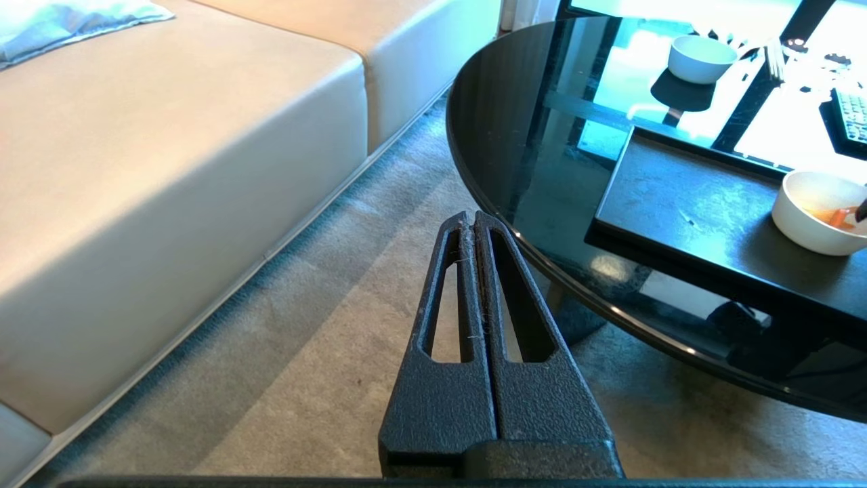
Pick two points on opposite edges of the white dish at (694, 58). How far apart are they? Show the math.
True size ≈ 10.4 cm
Opposite edges: (670, 52), (728, 67)
Size in the image = √((728 - 670)² + (67 - 52)²) = 60 px
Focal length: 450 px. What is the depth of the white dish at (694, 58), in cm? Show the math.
Distance = focal length × true size / size in the image = 450 × 10.4 / 60 = 78.0 cm
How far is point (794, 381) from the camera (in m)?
0.426
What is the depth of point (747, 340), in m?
0.454
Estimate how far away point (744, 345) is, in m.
0.450
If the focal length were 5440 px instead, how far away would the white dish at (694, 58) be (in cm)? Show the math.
Distance = focal length × true size / size in the image = 5440 × 10.4 / 60 = 942.9 cm
